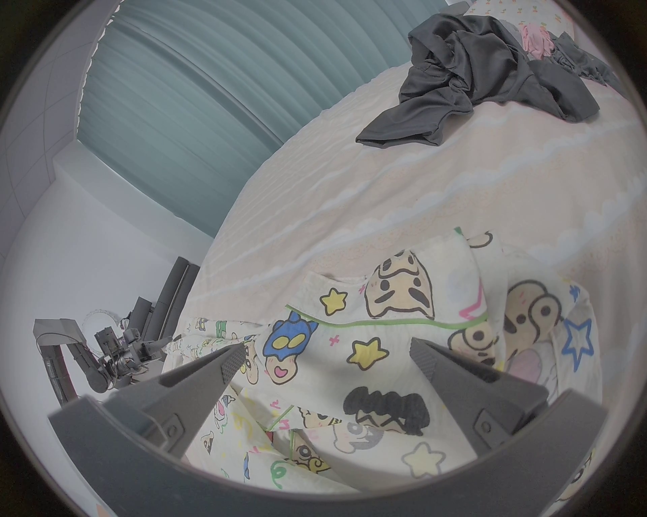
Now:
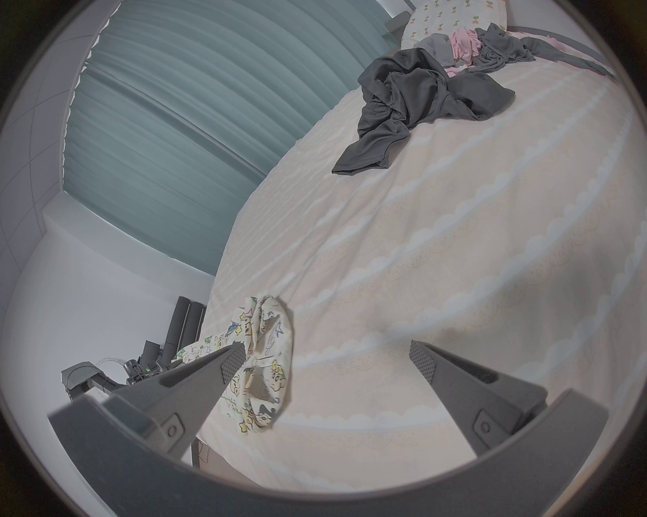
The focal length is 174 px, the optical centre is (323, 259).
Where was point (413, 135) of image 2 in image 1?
[478, 112]
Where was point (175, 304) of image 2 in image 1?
[173, 263]
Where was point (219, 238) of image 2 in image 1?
[227, 203]
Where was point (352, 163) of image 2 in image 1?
[387, 132]
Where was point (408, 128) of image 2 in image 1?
[472, 102]
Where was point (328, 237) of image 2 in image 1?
[333, 228]
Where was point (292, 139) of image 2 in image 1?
[319, 109]
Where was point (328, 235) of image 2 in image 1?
[333, 226]
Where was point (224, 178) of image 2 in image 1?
[240, 141]
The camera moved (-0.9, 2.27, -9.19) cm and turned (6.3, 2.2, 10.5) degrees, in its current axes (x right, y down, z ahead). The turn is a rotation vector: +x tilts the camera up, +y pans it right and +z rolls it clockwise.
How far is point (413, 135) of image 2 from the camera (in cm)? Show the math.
In image 1: (478, 112)
Lens distortion: too large to triangulate
Estimated depth ≈ 24.1 cm
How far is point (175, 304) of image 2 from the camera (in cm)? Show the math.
In image 1: (173, 263)
Lens distortion: too large to triangulate
Estimated depth ≈ 170.7 cm
